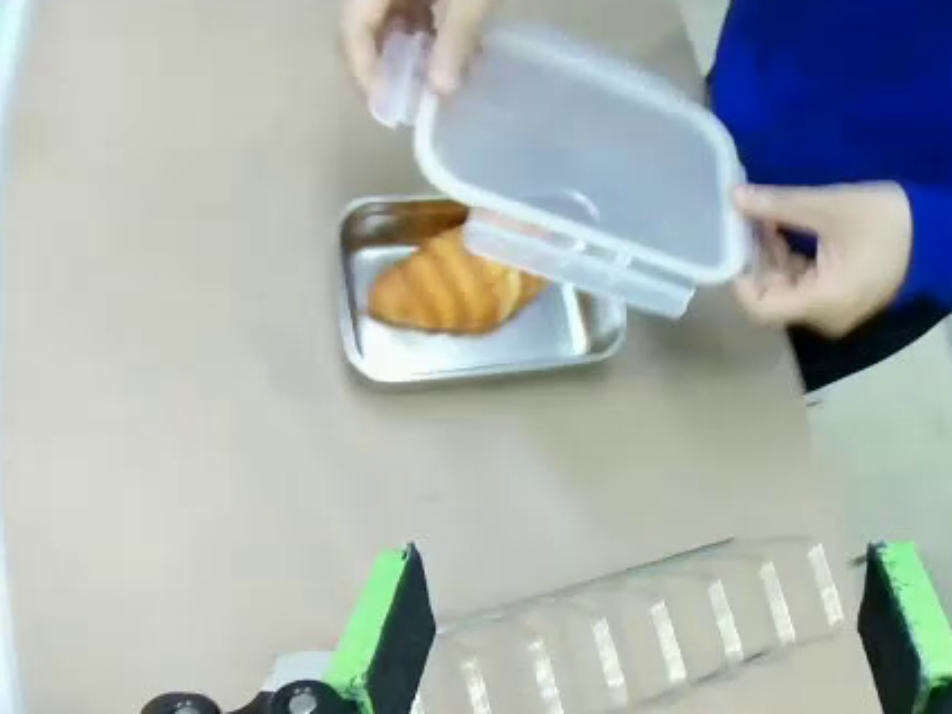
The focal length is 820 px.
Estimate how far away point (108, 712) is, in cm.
39.4
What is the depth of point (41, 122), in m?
0.51
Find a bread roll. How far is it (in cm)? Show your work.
Location: (445, 290)
Edges: (398, 262), (500, 324)
Span in pixels = sqrt((500 - 398)**2 + (324 - 262)**2) = 119 px
Physical span ~ 8.0 cm
Depth = focal length * physical span / span in pixels = 820 * 8.0 / 119 = 55.1 cm
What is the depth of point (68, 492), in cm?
43.6
